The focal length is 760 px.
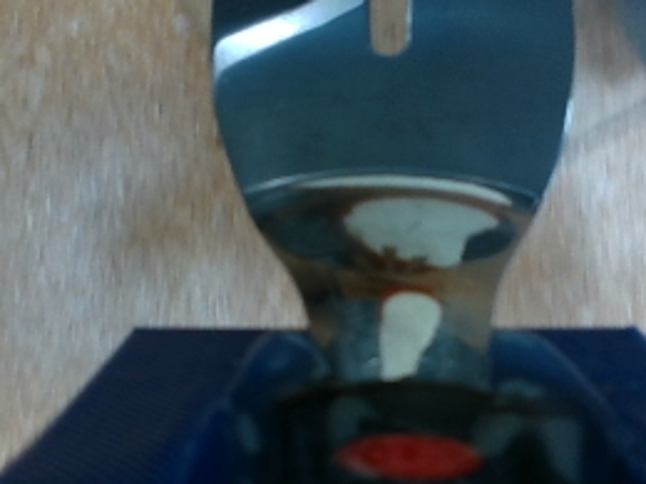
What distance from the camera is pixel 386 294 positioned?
0.351ft

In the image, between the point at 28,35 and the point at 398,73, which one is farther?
the point at 28,35

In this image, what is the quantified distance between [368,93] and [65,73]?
0.321 ft

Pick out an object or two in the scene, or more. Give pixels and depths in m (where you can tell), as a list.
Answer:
- slotted metal spatula (396,160): 0.106 m
- blue mount (185,420)

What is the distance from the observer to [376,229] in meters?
0.107

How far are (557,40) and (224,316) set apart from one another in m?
0.106

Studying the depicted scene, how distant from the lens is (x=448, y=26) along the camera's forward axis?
4.21 inches

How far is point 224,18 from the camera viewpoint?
108 mm

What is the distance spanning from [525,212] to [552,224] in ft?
0.241

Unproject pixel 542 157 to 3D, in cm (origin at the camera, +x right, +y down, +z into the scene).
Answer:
(3.1, -1.2, 10.7)

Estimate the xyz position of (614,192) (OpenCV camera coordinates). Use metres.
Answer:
(0.067, -0.011, 0.176)

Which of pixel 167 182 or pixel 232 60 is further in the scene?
pixel 167 182

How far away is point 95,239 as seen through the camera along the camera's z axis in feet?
0.597

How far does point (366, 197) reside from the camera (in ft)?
0.351

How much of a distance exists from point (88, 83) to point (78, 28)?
0.012 m

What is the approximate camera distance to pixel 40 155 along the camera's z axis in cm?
17.9

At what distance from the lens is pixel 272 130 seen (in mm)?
107
